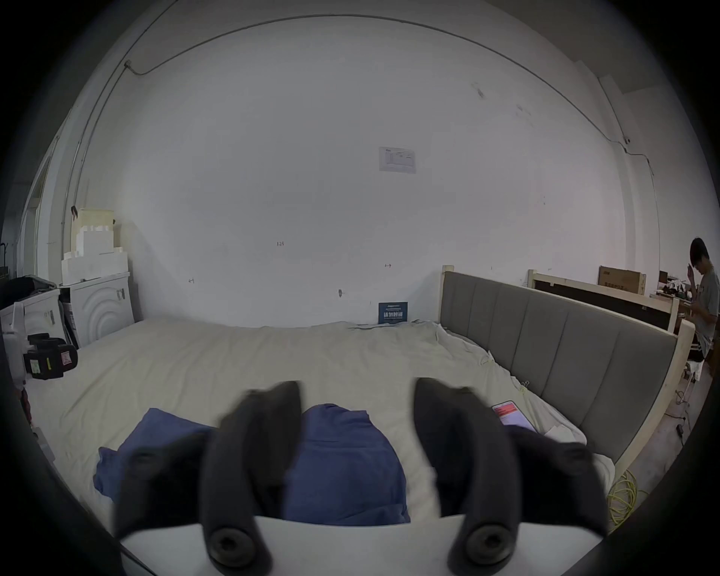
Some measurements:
Can you estimate how far the spot at (293,348) is from the spot at (188,323)? Use centimeters.
Answer: It comes to 80.1 centimeters.
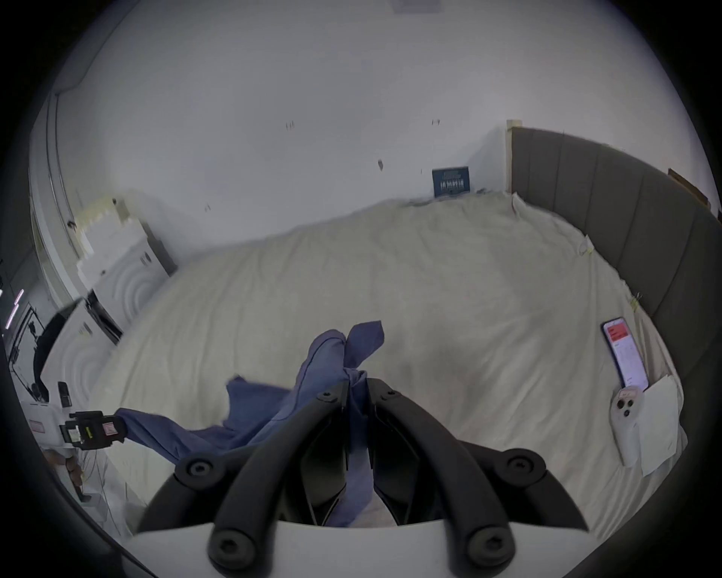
Can you estimate how far the spot at (460,266) is from the spot at (243,428)? Use centimeters.
Answer: It comes to 54.6 centimeters.
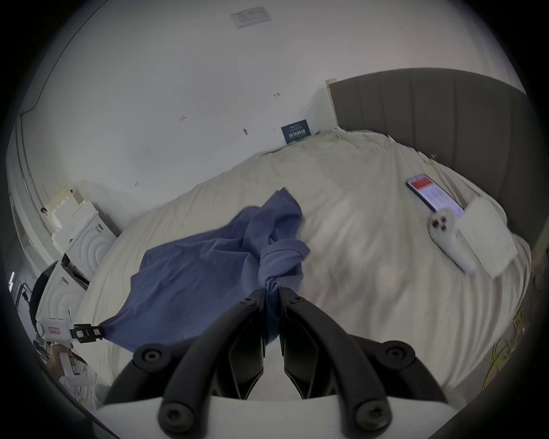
Can you estimate how far the spot at (244,142) is from the spot at (133,213)? Use centimeters.
Answer: It comes to 121.3 centimeters.
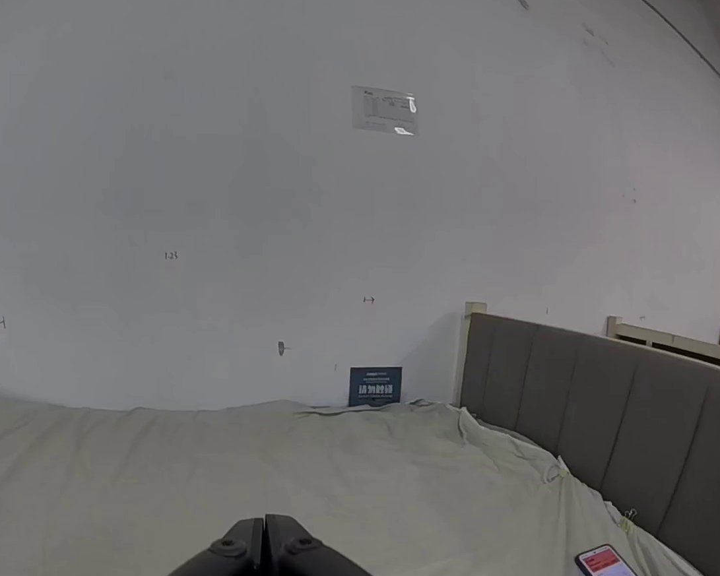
Can you estimate how far the spot at (166,174) is from the spot at (338,189)? Use centimeters.
Answer: It comes to 52.6 centimeters.
